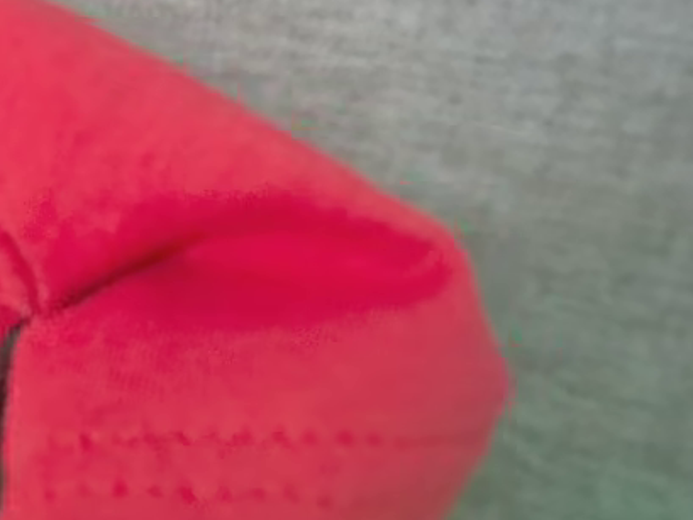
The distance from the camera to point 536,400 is 97 millimeters.
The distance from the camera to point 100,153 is 88 millimeters.
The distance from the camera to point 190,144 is 89 millimeters.
